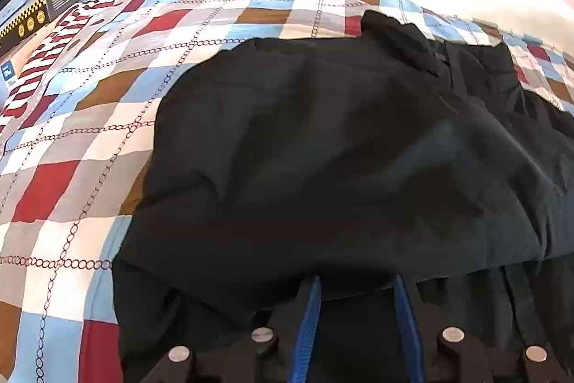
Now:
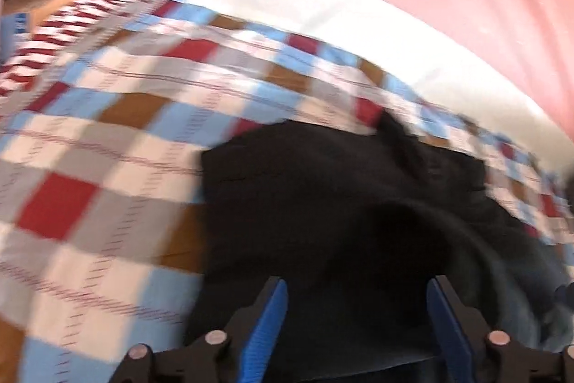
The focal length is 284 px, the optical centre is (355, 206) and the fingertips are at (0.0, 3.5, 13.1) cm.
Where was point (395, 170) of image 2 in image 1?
[390, 63]
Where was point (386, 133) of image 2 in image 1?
[375, 29]
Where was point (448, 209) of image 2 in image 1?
[465, 97]
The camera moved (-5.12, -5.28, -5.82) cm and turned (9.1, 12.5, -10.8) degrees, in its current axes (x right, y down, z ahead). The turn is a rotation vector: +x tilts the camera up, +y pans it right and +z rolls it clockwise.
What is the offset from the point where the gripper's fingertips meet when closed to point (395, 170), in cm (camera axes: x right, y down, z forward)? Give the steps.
Match in image 1: (390, 63)
Lens distortion: too large to triangulate
Estimated depth: about 33.1 cm
Right of the camera = (x - centre x) * depth / focal length = (395 - 355) * 33.1 / 284 = 4.7 cm
Down from the camera = (y - centre y) * depth / focal length = (170 - 206) * 33.1 / 284 = -4.2 cm
From the fingertips = (right, down, depth) - fingertips = (4.7, -4.2, 33.1) - (0.0, 3.5, 13.1) = (4.7, -7.7, 20.0) cm
If I closed now, would that point be between the fingertips? no
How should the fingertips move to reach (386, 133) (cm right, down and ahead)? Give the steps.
Match in image 1: (375, 29)
Lens distortion: too large to triangulate
Estimated depth: about 36.1 cm
Right of the camera: about 4.0 cm
Down from the camera: about -9.6 cm
From the fingertips = (right, down, depth) - fingertips = (4.0, -9.6, 36.1) - (0.0, 3.5, 13.1) = (4.0, -13.1, 23.0) cm
If I closed now, would that point be between the fingertips? no
